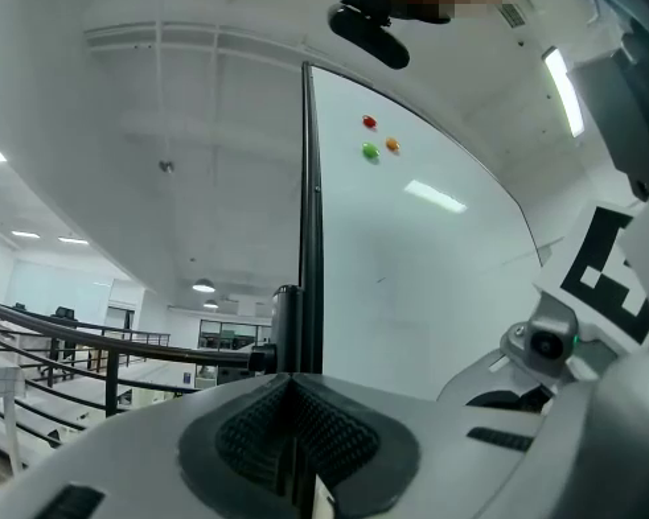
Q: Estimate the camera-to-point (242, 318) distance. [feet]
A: 15.9 feet.
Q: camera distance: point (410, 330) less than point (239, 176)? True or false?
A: True.
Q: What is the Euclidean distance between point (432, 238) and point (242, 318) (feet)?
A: 17.6 feet.
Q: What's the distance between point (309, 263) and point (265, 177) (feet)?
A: 9.9 feet.
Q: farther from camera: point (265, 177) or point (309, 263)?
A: Point (265, 177).
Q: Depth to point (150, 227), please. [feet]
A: 9.5 feet.
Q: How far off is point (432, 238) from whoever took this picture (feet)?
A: 0.9 feet.
